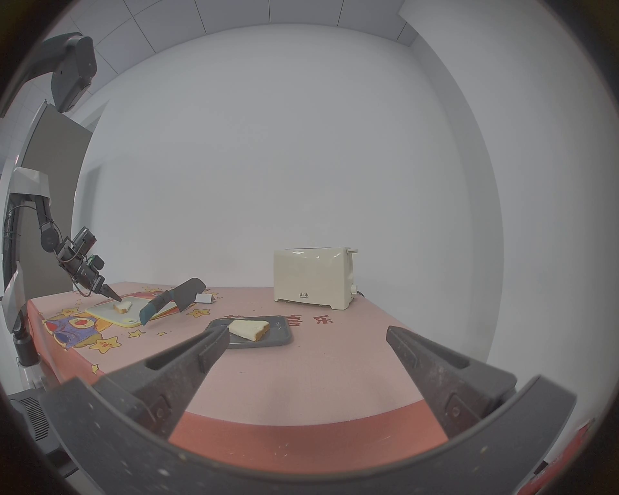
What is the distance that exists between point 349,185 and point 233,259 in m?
0.619

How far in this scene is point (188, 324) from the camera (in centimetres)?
30.2

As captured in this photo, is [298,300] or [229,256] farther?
[229,256]

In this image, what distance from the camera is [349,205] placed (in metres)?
0.728

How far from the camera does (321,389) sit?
15.5 centimetres

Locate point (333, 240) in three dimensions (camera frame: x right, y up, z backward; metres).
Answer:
(0.115, 0.031, -0.720)

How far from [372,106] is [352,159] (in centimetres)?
41.9

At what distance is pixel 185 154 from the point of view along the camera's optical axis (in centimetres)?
67.2

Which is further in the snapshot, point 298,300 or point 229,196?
point 229,196

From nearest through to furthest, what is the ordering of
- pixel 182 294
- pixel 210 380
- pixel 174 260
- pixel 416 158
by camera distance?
pixel 210 380, pixel 182 294, pixel 174 260, pixel 416 158

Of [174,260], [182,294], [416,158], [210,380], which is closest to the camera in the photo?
[210,380]

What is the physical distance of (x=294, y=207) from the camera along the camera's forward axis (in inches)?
27.99

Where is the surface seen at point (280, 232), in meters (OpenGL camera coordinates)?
(-0.113, 0.064, -0.705)

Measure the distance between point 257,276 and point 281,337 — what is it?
453 millimetres

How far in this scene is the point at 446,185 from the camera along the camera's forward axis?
2.553ft

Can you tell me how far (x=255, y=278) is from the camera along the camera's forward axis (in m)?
0.693

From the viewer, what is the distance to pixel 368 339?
0.261 meters

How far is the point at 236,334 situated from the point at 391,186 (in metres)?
0.858

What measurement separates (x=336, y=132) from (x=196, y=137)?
727 mm

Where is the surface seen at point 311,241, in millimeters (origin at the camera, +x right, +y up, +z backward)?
(17, 28, -713)

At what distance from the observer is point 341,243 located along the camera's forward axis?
719 mm

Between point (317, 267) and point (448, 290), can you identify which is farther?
point (448, 290)

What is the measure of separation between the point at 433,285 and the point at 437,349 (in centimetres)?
94.6
